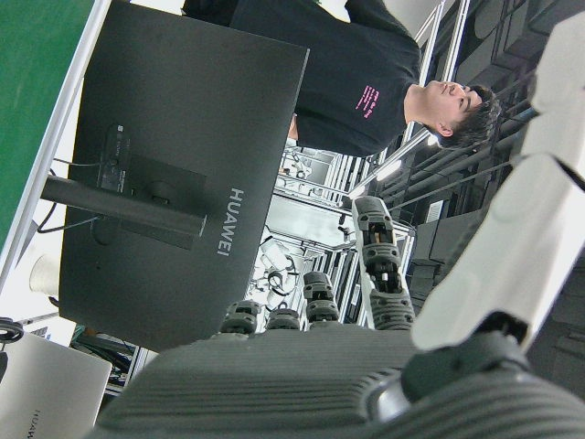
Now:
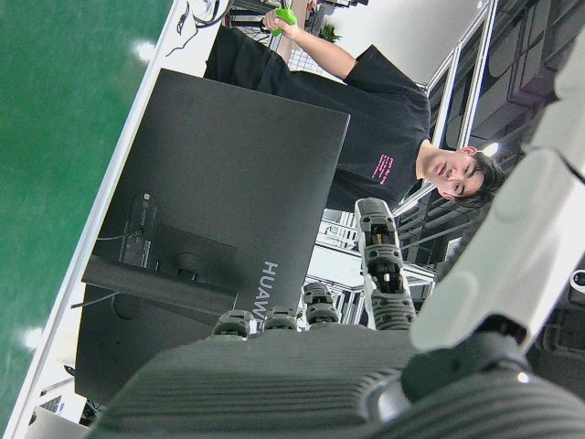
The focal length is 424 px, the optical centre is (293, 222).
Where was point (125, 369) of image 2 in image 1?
[106, 291]
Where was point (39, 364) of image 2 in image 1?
[22, 219]
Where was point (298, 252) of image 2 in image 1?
[262, 180]
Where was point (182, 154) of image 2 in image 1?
[152, 87]
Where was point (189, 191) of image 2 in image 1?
[160, 123]
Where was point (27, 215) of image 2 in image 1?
[7, 75]
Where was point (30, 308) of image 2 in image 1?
[12, 161]
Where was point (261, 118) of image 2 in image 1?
[226, 52]
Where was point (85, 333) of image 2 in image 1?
[67, 259]
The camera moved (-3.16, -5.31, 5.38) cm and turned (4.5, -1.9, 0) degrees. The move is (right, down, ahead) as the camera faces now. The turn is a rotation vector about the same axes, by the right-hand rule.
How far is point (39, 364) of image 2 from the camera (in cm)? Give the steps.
In image 1: (22, 219)
Lens distortion: small
Corrected for the turn = (22, 219) rotated by (-4.5, 1.9, 0) degrees = (41, 252)
Parallax in y = 252 − 364 = -112 px
Pixels from centre = 252 − 222 = 30 px
Depth = (focal length × move down − pixels from centre × move ahead) ÷ parallax = (424 × (-5.31) − 30 × 5.38) ÷ (-112) = (-2251.44 − 161.4) ÷ (-112) = -2412.84 ÷ (-112) = 21.5 cm
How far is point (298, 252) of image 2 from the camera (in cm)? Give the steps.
In image 1: (262, 180)
Lens distortion: small
Corrected for the turn = (262, 180) rotated by (-4.5, 1.9, 0) degrees = (276, 213)
Parallax in y = 213 − 252 = -39 px
Pixels from centre = 213 − 222 = -9 px
Depth = (focal length × move down − pixels from centre × move ahead) ÷ parallax = (424 × (-5.31) − (-9) × 5.38) ÷ (-39) = (-2251.44 − (-48.42)) ÷ (-39) = -2203.02 ÷ (-39) = 56.5 cm
